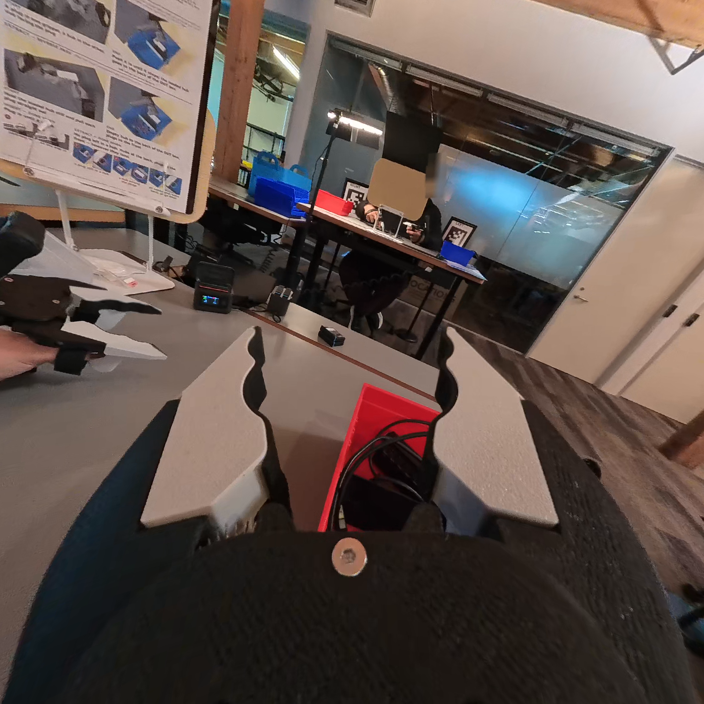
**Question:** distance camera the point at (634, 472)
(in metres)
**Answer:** 2.22 metres

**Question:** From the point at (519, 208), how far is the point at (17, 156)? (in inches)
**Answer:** 158 inches

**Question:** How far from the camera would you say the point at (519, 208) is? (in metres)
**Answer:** 3.37 metres

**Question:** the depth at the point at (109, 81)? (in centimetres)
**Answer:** 52 centimetres

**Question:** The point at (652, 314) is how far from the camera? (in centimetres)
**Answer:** 340 centimetres

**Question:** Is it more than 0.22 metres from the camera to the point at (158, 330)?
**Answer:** Yes

